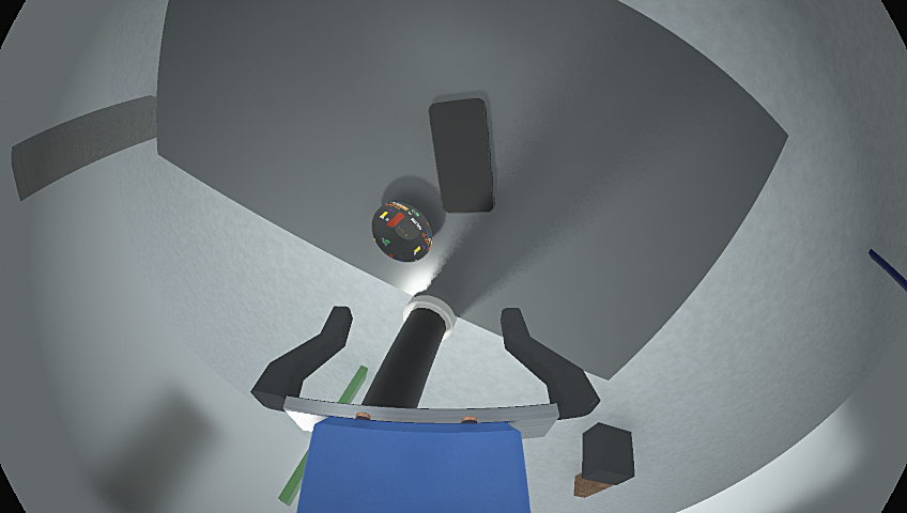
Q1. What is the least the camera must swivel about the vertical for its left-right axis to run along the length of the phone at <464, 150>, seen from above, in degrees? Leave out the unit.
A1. 83

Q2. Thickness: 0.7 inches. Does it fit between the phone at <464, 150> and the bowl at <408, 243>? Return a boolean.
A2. true

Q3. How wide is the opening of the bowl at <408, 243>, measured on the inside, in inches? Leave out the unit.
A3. 3.7

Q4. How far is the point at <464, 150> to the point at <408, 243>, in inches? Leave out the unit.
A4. 6.6

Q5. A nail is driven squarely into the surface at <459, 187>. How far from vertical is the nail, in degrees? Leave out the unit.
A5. 0

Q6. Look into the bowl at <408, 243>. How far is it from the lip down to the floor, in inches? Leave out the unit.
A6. 0.9

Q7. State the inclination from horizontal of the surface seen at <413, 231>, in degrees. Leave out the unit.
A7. 2

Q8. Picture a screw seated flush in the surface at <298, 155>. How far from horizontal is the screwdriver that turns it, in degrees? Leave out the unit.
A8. 90

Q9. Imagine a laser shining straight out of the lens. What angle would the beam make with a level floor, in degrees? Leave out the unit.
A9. 57

